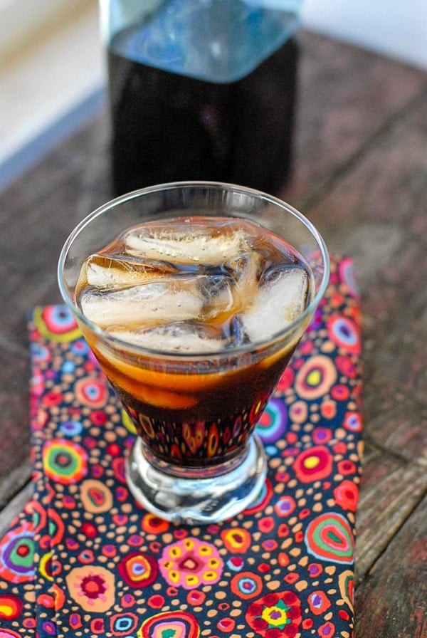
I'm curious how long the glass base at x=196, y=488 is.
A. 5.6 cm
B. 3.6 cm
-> A
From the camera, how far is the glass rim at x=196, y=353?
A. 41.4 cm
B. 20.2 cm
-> A
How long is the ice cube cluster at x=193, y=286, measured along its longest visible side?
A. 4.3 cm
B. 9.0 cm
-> B
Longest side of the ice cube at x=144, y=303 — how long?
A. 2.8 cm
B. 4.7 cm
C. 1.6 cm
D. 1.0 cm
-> B
